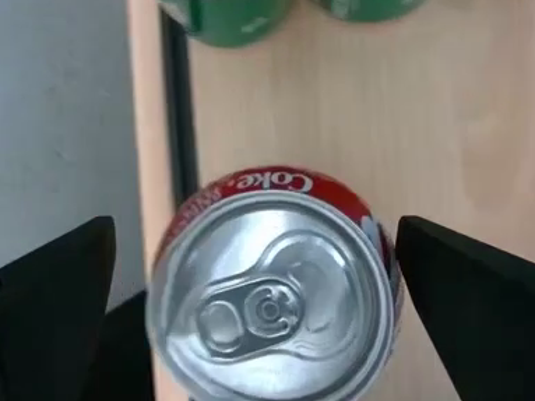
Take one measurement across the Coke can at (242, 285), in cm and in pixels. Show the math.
Actual span ≈ 5.1 cm
Edges: (150, 285), (401, 285)
Apparent span = 401 - 150 = 251 px
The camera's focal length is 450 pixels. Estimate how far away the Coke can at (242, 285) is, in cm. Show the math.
Distance from the camera = focal length * actual span / apparent span = 450 * 5.1 / 251 = 9.1 cm
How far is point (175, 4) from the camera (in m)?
0.166
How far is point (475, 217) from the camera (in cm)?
19.5
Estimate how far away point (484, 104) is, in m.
0.200
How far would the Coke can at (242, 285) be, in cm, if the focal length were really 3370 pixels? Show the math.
Distance from the camera = focal length * actual span / apparent span = 3370 * 5.1 / 251 = 68.5 cm
